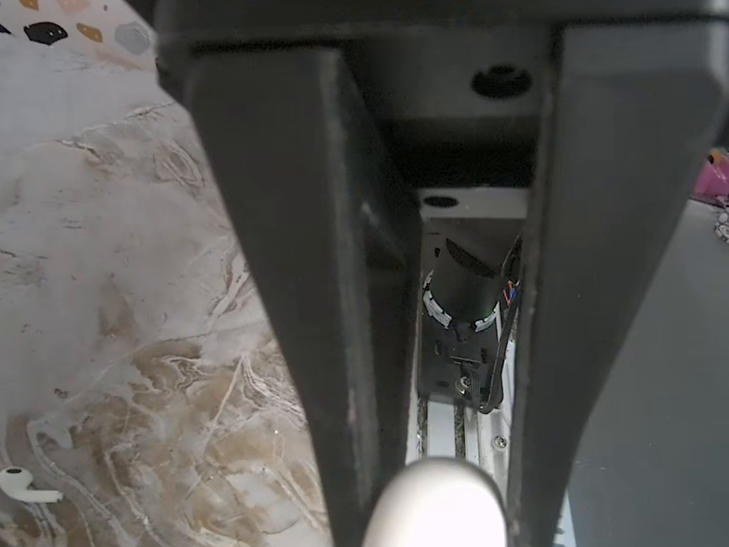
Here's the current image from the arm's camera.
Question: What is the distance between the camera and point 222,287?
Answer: 44.0 cm

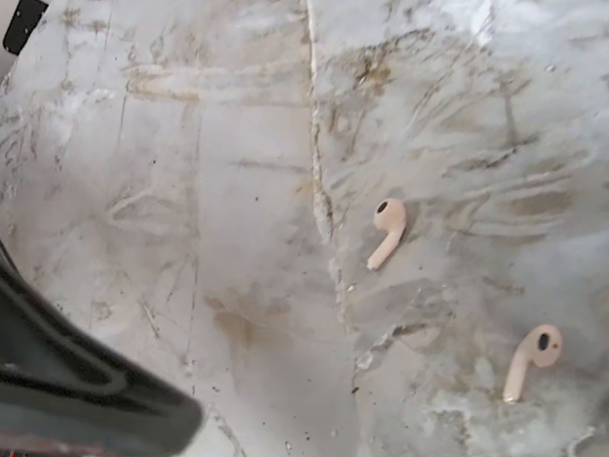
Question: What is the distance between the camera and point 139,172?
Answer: 40.4 cm

